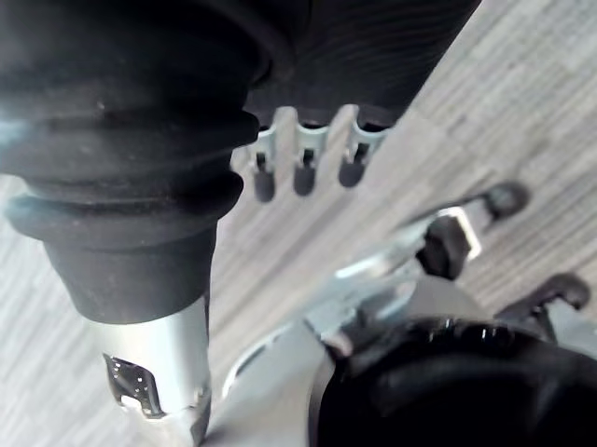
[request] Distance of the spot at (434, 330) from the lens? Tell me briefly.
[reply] 6.5 inches, roughly.
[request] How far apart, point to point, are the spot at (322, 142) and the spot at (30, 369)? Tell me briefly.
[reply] Roughly 49.1 inches.
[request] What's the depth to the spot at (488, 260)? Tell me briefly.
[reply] I'd estimate 17.5 inches.
